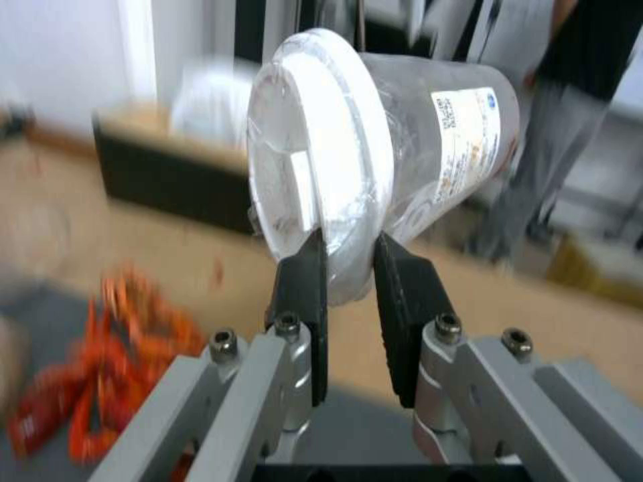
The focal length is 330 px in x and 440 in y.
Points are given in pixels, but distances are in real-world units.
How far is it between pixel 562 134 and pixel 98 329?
5.315 feet

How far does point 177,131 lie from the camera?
425 mm

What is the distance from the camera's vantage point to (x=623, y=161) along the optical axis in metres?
2.046

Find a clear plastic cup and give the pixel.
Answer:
(374, 148)

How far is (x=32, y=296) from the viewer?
306 millimetres

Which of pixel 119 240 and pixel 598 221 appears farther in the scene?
pixel 598 221

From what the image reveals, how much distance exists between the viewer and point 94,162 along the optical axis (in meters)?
0.477

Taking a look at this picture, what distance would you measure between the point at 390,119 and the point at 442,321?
0.237 ft

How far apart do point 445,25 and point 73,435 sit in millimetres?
2267

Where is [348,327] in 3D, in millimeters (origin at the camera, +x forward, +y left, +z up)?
(361, -29, -71)

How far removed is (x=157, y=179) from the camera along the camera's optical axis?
40.3cm

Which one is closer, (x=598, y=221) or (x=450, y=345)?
(x=450, y=345)

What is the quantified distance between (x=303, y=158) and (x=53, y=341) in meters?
0.286

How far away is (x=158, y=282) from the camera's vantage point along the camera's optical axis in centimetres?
35.1

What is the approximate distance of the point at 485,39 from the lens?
1.859 metres

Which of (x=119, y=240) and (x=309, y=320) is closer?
(x=309, y=320)

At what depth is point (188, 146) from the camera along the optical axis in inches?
15.46

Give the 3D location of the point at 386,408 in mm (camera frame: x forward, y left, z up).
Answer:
(300, -59, -115)
